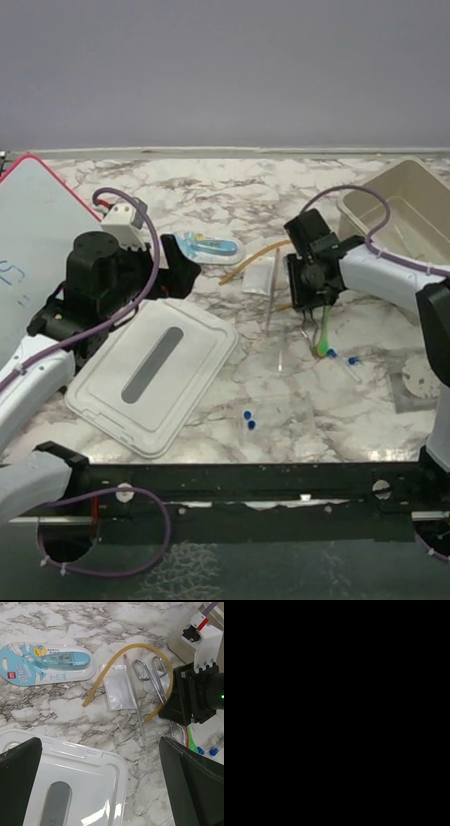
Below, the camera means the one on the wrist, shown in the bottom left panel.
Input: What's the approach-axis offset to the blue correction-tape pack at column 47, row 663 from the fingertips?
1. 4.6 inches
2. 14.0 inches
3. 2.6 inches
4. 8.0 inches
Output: 4
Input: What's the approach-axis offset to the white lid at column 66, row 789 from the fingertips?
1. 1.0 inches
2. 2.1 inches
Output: 1
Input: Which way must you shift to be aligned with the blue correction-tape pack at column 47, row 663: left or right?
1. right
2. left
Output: 2
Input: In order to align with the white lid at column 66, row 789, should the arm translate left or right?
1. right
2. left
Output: 2
